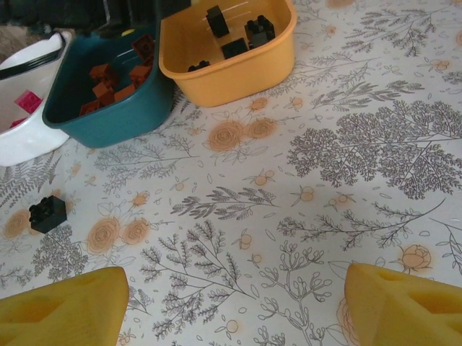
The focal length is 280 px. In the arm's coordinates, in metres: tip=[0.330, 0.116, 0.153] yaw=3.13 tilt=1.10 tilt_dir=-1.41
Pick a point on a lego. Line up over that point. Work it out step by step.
Lego: pixel (48, 214)
Spot straight below the gripper: (297, 330)
Offset right in the picture: about -0.261 m
Offset up in the picture: about 0.128 m
Picture right, in the arm's axes = (cos(yaw), sin(yaw)) = (cos(3.13), sin(3.13)) = (-1.000, 0.012)
Picture up, in the arm's axes = (-sin(yaw), cos(yaw)) = (-0.012, -1.000)
Move = offset right * picture right + offset up * picture up = -0.261 * (-1.000, 0.012) + 0.128 * (-0.012, -1.000) = (0.259, -0.131) m
Target = tip + move = (0.330, 0.116) + (0.259, -0.131) = (0.589, -0.015) m
Length of the move = sqrt(0.259^2 + (-0.131)^2) = 0.290 m
Lined up already (within 0.02 m)? 0.290 >= 0.02, so no
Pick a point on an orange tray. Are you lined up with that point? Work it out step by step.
Orange tray: pixel (188, 41)
Spot straight below the gripper: (297, 330)
Offset right in the picture: about -0.109 m
Offset up in the picture: about 0.411 m
Picture right, in the arm's axes = (cos(yaw), sin(yaw)) = (cos(3.13), sin(3.13)) = (-1.000, 0.012)
Picture up, in the arm's axes = (-sin(yaw), cos(yaw)) = (-0.012, -1.000)
Move = offset right * picture right + offset up * picture up = -0.109 * (-1.000, 0.012) + 0.411 * (-0.012, -1.000) = (0.104, -0.412) m
Target = tip + move = (0.330, 0.116) + (0.104, -0.412) = (0.434, -0.296) m
Length of the move = sqrt(0.104^2 + (-0.412)^2) = 0.425 m
Lined up (within 0.02 m)? 0.425 >= 0.02, so no
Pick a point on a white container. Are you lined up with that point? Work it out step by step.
White container: pixel (29, 140)
Spot straight below the gripper: (297, 330)
Offset right in the picture: about -0.322 m
Offset up in the picture: about 0.240 m
Picture right, in the arm's axes = (cos(yaw), sin(yaw)) = (cos(3.13), sin(3.13)) = (-1.000, 0.012)
Picture up, in the arm's axes = (-sin(yaw), cos(yaw)) = (-0.012, -1.000)
Move = offset right * picture right + offset up * picture up = -0.322 * (-1.000, 0.012) + 0.240 * (-0.012, -1.000) = (0.319, -0.244) m
Target = tip + move = (0.330, 0.116) + (0.319, -0.244) = (0.649, -0.128) m
Length of the move = sqrt(0.319^2 + (-0.244)^2) = 0.402 m
Lined up (within 0.02 m)? 0.402 >= 0.02, so no
